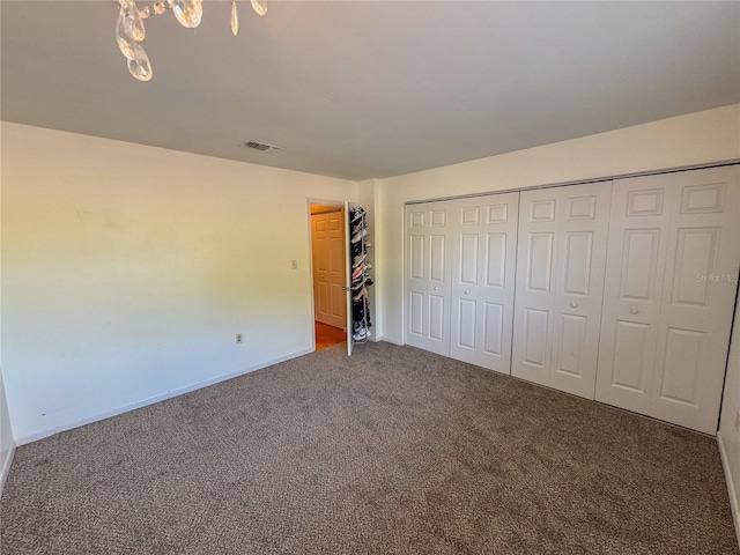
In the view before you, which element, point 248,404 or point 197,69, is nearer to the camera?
point 197,69

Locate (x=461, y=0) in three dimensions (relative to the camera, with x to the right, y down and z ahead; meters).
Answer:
(0.32, -0.98, 1.10)

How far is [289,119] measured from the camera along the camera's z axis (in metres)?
2.10

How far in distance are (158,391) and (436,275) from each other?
3.04 metres

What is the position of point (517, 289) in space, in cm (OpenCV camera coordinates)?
(146, 12, 307)

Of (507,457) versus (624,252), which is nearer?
(507,457)

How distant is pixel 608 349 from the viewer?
8.51ft

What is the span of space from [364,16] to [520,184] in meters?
2.26

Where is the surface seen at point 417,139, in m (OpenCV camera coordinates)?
(0.39, -1.12, 2.51)

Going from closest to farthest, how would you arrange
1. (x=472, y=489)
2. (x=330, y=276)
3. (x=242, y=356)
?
(x=472, y=489)
(x=242, y=356)
(x=330, y=276)

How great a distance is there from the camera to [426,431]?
2305 millimetres

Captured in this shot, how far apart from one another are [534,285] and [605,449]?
138 centimetres

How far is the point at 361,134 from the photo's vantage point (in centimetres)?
238

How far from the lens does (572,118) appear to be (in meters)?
2.13

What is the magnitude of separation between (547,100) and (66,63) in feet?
8.19

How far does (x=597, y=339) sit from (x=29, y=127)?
4568 mm

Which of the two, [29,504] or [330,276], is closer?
[29,504]

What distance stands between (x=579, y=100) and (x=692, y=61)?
18.5 inches

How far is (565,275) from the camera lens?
2750 millimetres

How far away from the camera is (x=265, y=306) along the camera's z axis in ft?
11.4

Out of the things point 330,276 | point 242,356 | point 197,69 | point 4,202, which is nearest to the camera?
point 197,69

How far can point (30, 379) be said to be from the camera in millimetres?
2246

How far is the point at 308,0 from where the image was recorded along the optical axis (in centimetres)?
108
